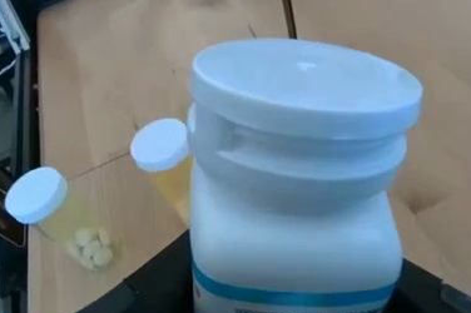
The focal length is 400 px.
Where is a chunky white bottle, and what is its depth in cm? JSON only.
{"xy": [295, 200], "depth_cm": 6.4}
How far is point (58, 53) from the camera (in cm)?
48.6
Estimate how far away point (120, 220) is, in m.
0.232
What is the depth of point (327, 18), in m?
0.381
